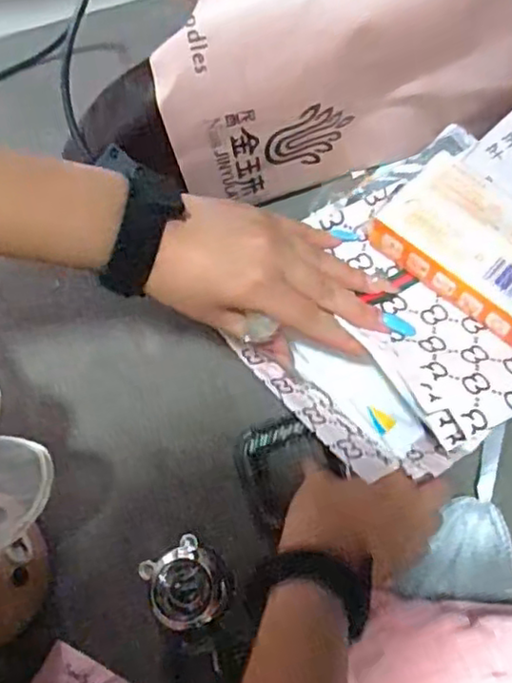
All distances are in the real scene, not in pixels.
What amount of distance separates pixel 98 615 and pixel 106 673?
0.126 feet

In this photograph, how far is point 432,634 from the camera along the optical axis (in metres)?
0.32

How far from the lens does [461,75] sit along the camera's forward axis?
429mm

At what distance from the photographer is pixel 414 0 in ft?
1.21

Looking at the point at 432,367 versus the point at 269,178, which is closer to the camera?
the point at 432,367

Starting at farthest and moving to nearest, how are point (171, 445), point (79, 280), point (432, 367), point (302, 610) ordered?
point (79, 280)
point (171, 445)
point (432, 367)
point (302, 610)

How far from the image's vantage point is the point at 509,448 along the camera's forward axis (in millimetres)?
419

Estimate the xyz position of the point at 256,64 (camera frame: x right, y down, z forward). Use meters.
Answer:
(0.001, -0.155, 0.387)

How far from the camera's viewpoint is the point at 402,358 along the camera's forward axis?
1.173 feet

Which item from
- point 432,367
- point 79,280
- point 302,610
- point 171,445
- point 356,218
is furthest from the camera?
point 79,280

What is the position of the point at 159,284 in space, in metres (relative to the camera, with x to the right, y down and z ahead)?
(-0.051, -0.029, 0.350)

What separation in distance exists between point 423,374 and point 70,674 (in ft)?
1.02

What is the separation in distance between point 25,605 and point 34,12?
0.49 m

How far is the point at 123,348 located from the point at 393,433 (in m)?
0.22

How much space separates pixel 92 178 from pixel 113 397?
19.5cm

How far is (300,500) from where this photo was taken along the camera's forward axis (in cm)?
35.6

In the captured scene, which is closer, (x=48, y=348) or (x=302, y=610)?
(x=302, y=610)

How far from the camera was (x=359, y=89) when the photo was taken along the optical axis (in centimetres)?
42.1

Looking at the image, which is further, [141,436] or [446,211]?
[141,436]

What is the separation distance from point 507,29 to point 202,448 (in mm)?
322

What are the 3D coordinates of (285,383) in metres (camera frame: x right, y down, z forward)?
(0.019, 0.029, 0.420)

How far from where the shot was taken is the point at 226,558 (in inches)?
16.48

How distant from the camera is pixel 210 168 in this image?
445 millimetres
